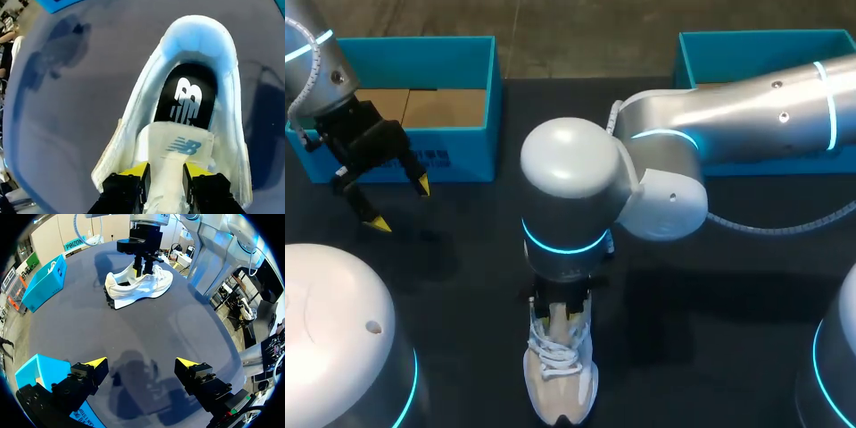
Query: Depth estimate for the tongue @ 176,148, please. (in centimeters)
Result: ~10.2 cm
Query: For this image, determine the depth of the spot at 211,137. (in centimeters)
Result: ~10.0 cm
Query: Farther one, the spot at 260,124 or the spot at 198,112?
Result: The spot at 260,124
